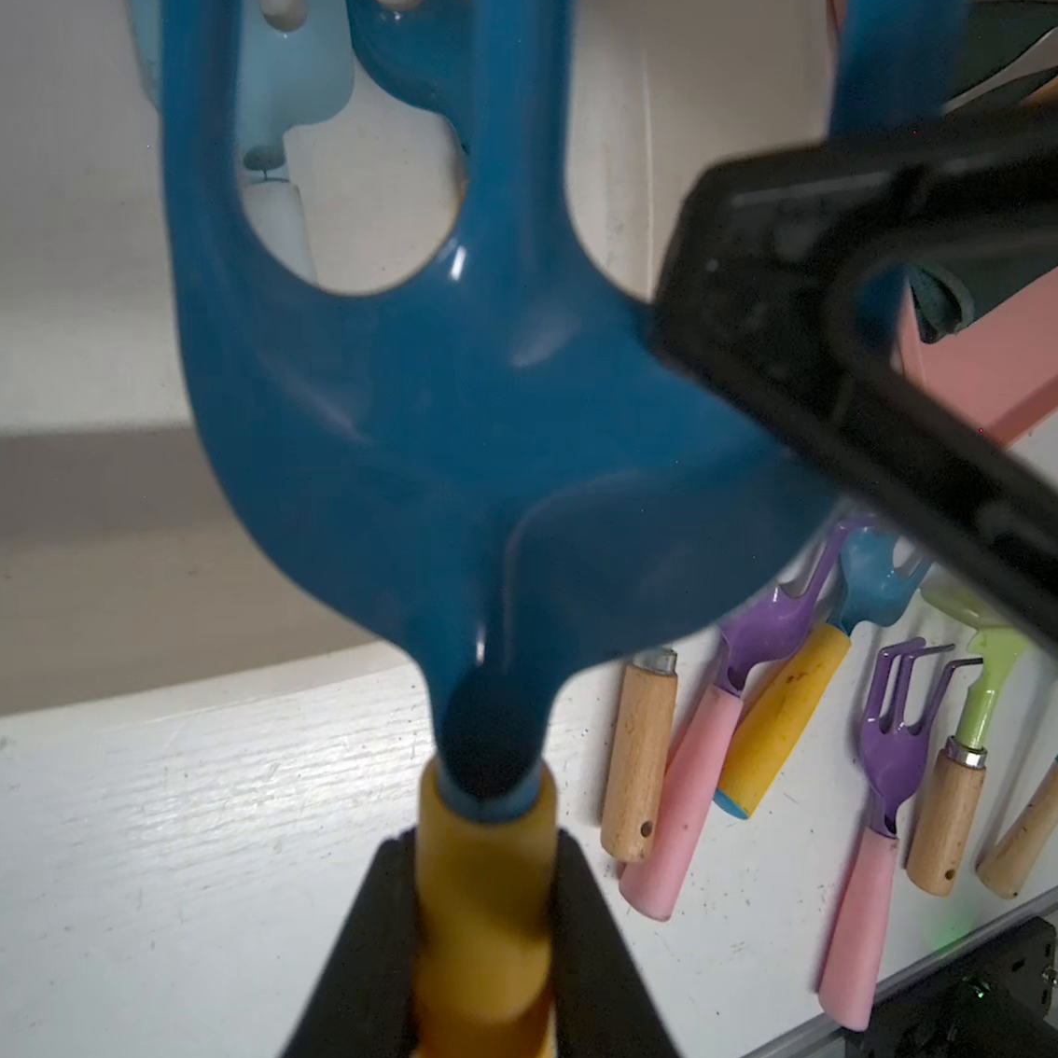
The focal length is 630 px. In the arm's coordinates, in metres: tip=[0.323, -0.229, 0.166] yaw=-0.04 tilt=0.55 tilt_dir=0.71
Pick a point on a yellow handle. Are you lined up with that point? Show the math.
Yellow handle: pixel (773, 726)
Where the gripper would land: (480, 861)
Offset right in the picture ≈ 0.212 m
Offset up in the picture ≈ -0.073 m (measured in the arm's xy plane; from this camera angle, the point appears above the landing spot)
Picture right, in the arm's axes = (cos(yaw), sin(yaw)) = (cos(-0.04), sin(-0.04)) = (0.999, -0.040)
Picture up, in the arm's axes = (-sin(yaw), cos(yaw)) = (0.040, 0.999)
Move = offset right × picture right + offset up × picture up = 0.212 × (0.999, -0.040) + (-0.073) × (0.040, 0.999) = (0.209, -0.081) m
Goal = tip + move = (0.323, -0.229) + (0.209, -0.081) = (0.532, -0.310) m
Distance to move = √(0.209² + (-0.081)²) = 0.224 m
Lined up (within 0.02 m)? 0.224 ≥ 0.02, so no
